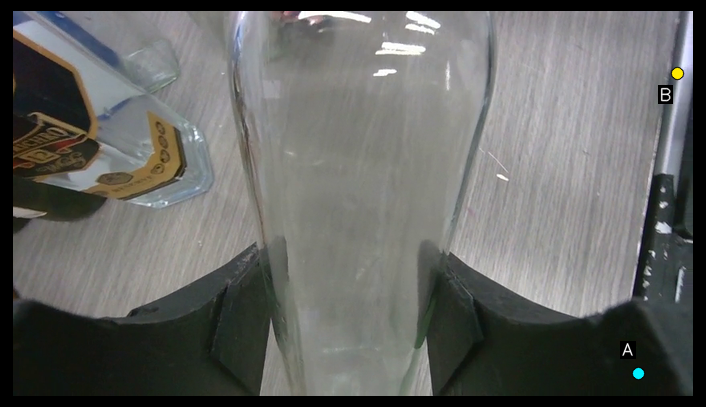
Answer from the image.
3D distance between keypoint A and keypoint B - 31.6 cm
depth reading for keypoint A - 3.8 cm
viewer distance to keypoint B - 25.0 cm
